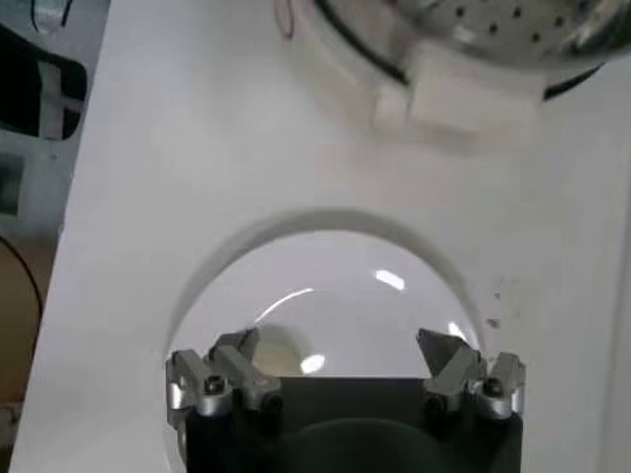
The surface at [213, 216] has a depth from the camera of 41 centimeters.
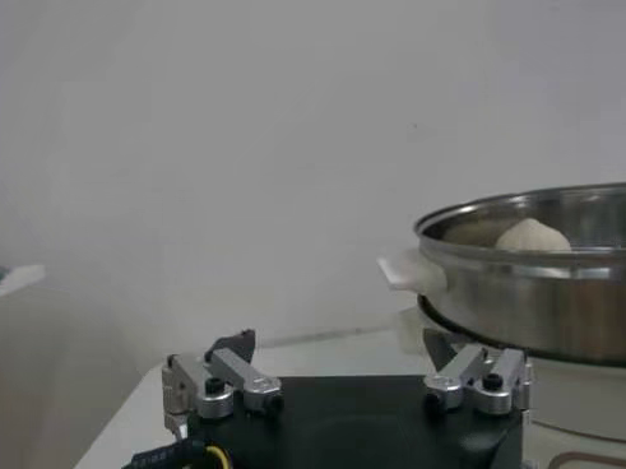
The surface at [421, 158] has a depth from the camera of 66 centimeters.
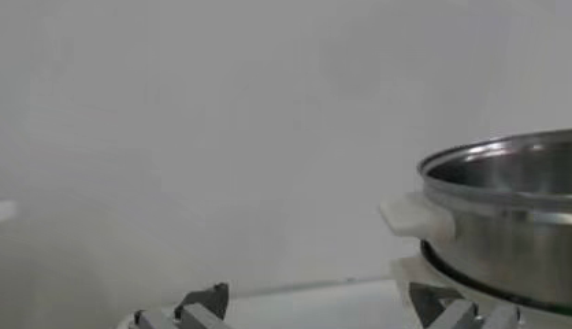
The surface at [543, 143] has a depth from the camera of 47 centimeters.
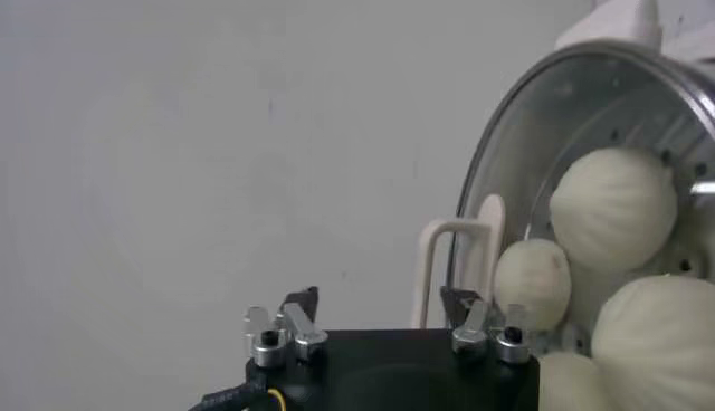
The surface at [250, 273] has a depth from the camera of 53 centimeters.
